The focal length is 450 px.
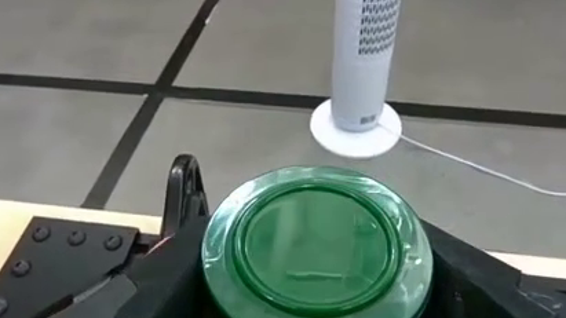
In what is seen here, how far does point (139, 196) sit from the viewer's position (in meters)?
1.35

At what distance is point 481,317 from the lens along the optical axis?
73 mm

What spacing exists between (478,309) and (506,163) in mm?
1470

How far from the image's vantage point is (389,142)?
143.6cm

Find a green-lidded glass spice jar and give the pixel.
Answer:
(316, 262)

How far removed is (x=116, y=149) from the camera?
58.78 inches

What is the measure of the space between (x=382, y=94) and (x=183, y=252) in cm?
133.4

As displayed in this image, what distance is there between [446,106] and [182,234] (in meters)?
1.61

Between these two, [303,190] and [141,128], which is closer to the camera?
[303,190]

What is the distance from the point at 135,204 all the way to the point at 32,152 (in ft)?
1.61

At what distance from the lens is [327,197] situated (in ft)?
0.29

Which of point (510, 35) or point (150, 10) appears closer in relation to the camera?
point (510, 35)

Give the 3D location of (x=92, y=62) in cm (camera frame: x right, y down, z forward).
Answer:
(-80.7, -40.9, 185.8)

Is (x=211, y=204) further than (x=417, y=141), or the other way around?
(x=417, y=141)

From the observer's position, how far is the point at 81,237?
0.734 ft

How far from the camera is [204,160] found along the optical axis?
1.44 metres

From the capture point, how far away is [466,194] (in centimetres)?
131.6

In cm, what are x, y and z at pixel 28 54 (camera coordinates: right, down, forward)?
(-113.2, -46.5, 192.9)
